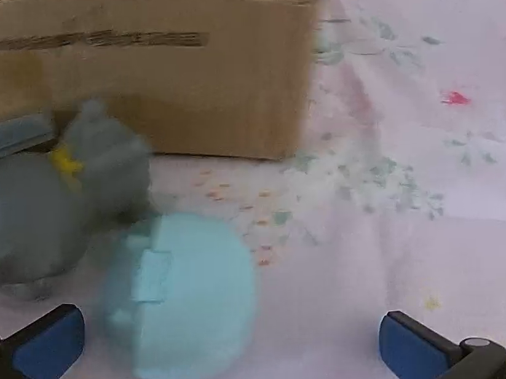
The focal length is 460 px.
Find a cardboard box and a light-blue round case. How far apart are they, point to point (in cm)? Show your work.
Cardboard box: pixel (77, 61), depth ≈ 14.8 cm
Light-blue round case: pixel (182, 295), depth ≈ 13.4 cm
Gap across the image ≈ 8.6 cm
Depth gap = 14.8 − 13.4 = 1.4 cm
Straight-line distance = √(gap across the image² + depth gap²) = √(8.6² + 1.4²) = 8.7 cm
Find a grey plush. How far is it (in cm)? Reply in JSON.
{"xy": [45, 203], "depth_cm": 13.4}
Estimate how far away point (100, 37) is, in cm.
13.9
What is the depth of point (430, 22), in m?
0.267
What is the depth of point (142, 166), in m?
0.148
